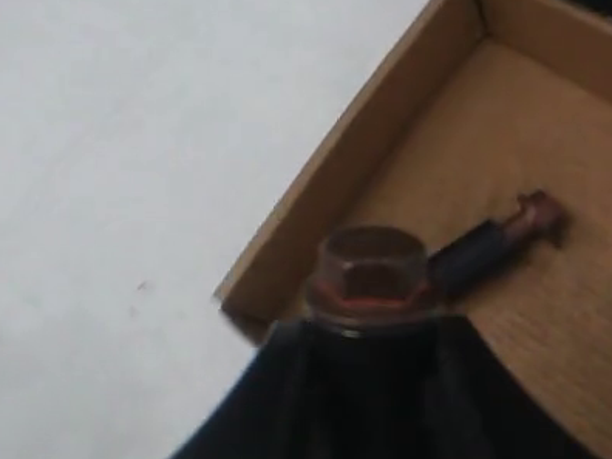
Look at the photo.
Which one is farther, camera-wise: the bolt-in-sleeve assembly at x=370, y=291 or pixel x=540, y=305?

I'd go with pixel x=540, y=305.

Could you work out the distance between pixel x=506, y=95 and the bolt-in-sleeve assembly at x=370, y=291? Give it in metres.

Estimated: 0.225 m.

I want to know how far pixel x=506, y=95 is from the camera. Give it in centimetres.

30.8 cm, roughly.

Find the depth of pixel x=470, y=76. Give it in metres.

Its depth is about 0.315 m.

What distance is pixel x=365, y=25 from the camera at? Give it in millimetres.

Estimated at 338 mm.

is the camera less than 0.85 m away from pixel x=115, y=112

yes

